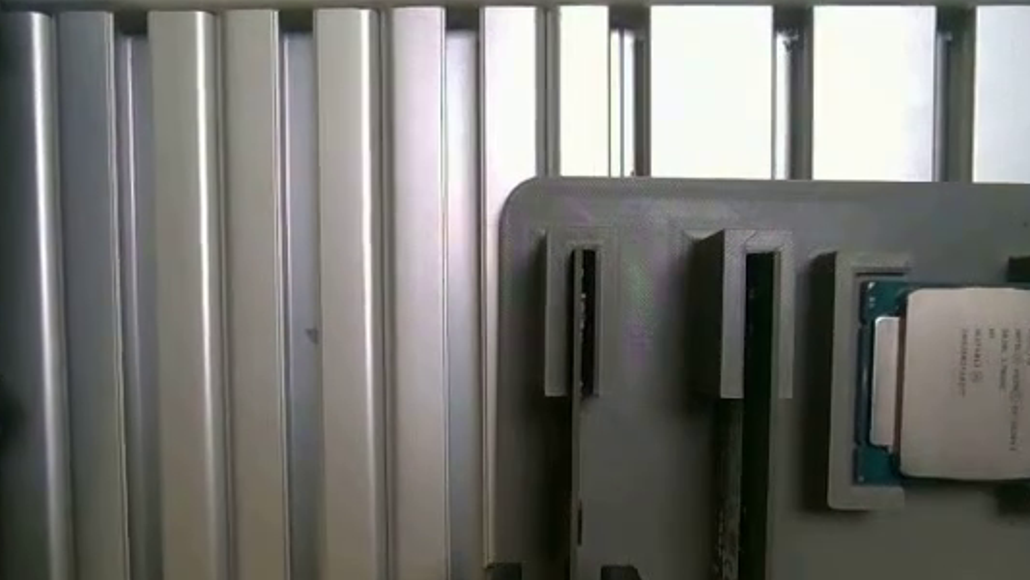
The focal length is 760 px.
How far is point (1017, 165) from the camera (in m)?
0.182
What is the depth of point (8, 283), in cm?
18.2
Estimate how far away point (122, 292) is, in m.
0.185
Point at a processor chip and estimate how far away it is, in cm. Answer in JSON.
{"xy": [986, 348], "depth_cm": 16.4}
